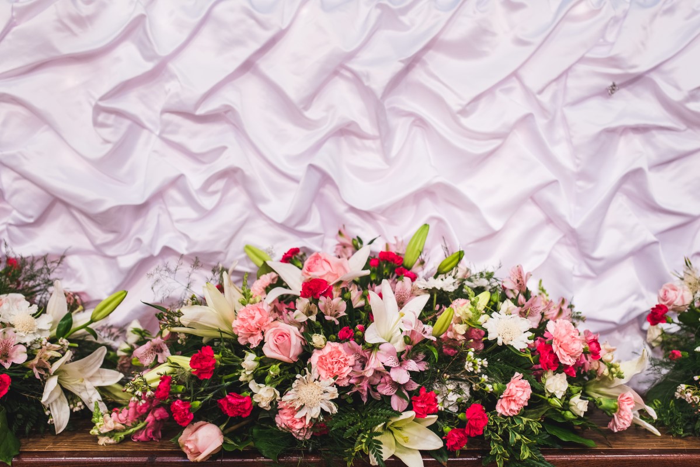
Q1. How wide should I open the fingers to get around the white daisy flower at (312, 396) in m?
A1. 0.073 m.

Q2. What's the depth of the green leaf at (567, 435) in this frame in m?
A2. 1.170 m.

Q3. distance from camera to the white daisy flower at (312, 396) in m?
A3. 1.079 m.

